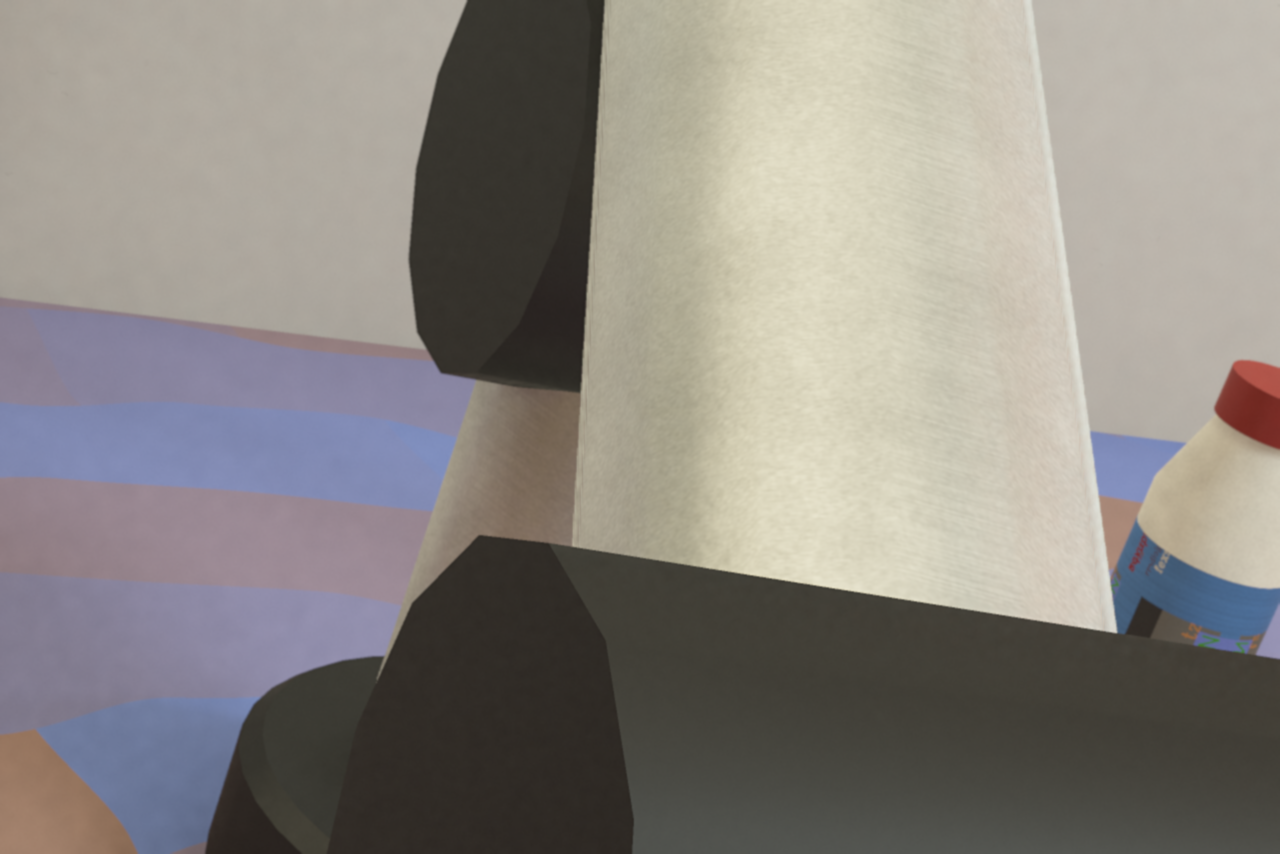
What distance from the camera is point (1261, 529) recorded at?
72.1 cm

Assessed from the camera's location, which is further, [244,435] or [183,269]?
[183,269]

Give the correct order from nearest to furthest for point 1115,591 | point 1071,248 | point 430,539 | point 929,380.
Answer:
point 929,380 < point 430,539 < point 1115,591 < point 1071,248

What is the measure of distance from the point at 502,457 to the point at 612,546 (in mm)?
209

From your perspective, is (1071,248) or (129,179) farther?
(1071,248)

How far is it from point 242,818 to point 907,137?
0.258 m

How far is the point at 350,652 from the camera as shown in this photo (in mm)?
687

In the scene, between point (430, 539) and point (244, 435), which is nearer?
point (430, 539)

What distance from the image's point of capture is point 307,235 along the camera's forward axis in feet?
2.809

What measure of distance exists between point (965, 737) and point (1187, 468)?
1.569 feet

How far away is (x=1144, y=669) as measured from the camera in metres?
0.291

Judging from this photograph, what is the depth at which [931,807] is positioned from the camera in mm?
258

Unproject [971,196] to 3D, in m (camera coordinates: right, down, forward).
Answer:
(0.042, -0.029, 0.349)

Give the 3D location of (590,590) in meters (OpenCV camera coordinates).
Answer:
(-0.005, 0.016, 0.263)

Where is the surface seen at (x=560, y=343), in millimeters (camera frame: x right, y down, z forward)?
(-14, -15, 491)

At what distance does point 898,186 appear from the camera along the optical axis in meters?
0.345

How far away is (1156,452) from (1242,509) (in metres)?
0.331

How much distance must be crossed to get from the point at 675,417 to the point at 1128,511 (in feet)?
2.215

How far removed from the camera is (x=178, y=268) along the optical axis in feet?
2.762

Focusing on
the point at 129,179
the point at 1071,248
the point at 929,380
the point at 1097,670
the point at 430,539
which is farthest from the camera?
the point at 1071,248

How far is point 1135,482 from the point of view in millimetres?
1008

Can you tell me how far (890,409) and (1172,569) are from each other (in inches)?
17.00

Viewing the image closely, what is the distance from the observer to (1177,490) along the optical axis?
729 millimetres
